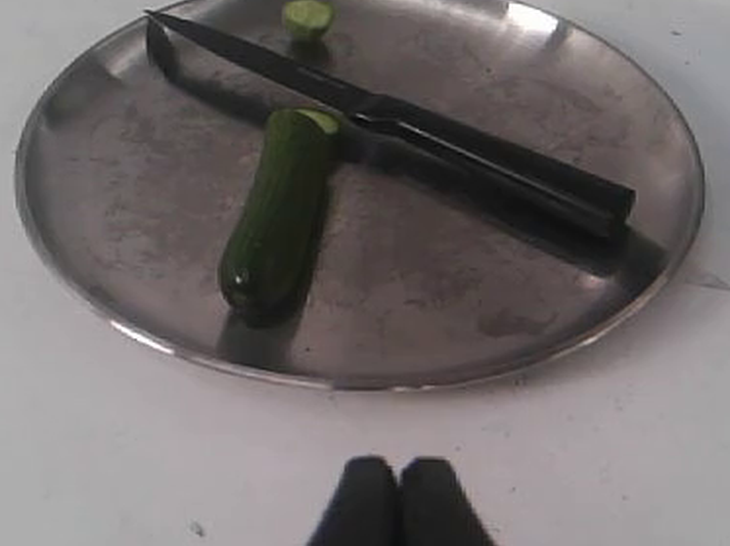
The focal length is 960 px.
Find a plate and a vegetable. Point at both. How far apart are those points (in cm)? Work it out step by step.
Plate: pixel (437, 290), depth ≈ 32.1 cm
Vegetable: pixel (263, 271), depth ≈ 30.8 cm
Offset in the image plane ≈ 5.7 cm
Depth offset = 32.1 − 30.8 = 1.3 cm
Total distance = √(offset in the image plane² + depth offset²) = √(5.7² + 1.3²) = 5.8 cm
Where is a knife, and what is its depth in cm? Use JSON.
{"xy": [558, 188], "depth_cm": 34.7}
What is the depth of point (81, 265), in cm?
32.3
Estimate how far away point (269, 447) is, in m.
0.28
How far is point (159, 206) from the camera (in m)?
0.34
